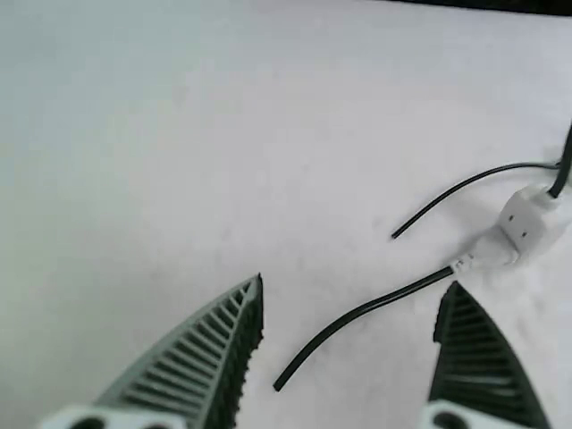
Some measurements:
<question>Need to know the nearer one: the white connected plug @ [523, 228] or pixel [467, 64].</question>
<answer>The white connected plug @ [523, 228].</answer>
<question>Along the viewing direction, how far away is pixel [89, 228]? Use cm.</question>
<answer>Approx. 24.3 centimeters.</answer>
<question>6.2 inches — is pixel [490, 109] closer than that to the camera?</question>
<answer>No.</answer>
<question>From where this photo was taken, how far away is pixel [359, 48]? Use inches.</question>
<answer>Approx. 11.4 inches.</answer>
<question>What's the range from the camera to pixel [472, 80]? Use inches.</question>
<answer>Approx. 10.7 inches.</answer>
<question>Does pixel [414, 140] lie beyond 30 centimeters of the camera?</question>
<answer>No.</answer>
